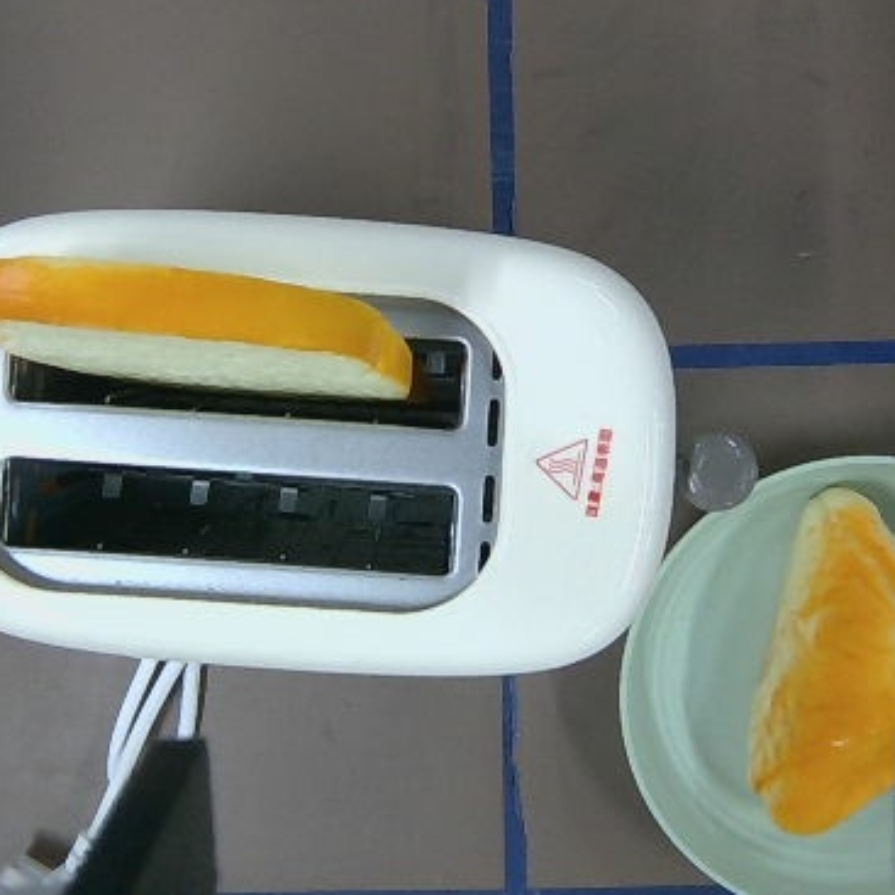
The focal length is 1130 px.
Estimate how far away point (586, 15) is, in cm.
47.2
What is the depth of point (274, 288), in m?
0.248
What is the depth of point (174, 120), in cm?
47.7
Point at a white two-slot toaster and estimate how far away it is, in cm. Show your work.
Location: (471, 527)
Edges: (274, 667), (303, 217)
Size in the image = sqrt((303 - 274)**2 + (667 - 217)**2) = 451 px
True size ~ 12.9 cm
Depth = focal length * true size / size in the image = 1130 * 12.9 / 451 = 32.3 cm
